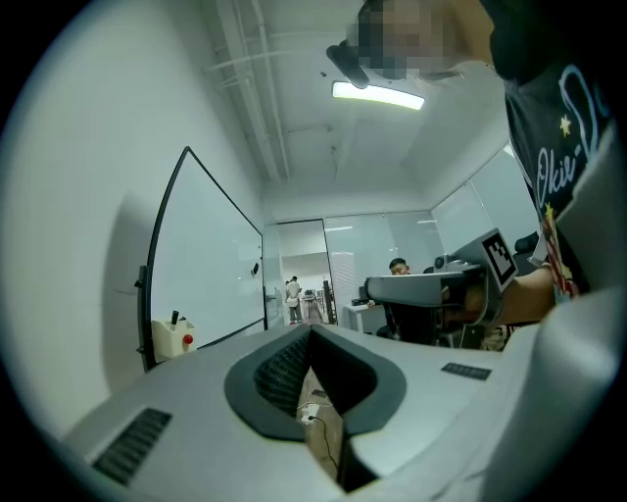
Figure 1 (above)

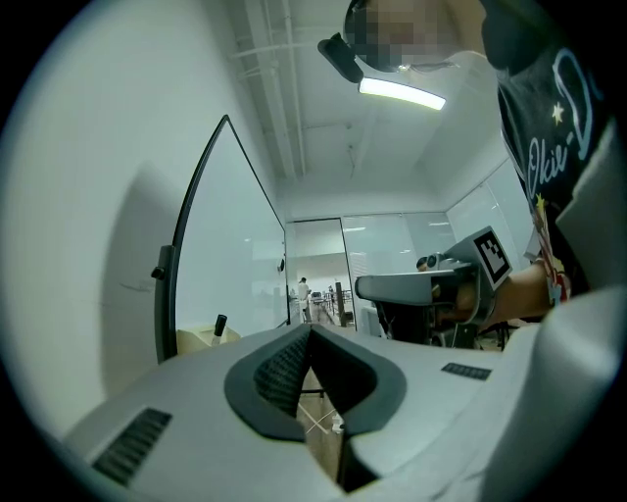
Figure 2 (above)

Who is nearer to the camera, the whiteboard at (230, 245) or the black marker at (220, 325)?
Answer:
The black marker.
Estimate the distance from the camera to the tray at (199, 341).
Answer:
0.2 m.
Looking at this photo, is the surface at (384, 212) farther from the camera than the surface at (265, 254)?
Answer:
Yep.
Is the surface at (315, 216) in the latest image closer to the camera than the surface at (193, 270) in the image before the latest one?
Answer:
Nope.
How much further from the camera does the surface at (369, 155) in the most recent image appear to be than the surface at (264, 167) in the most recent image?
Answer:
0.5 m.
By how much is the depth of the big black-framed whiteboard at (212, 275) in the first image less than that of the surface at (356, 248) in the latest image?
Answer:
1.6 m.
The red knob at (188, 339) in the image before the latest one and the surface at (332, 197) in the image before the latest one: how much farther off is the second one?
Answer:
2.2 m.
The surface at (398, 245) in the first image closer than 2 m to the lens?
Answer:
Nope.
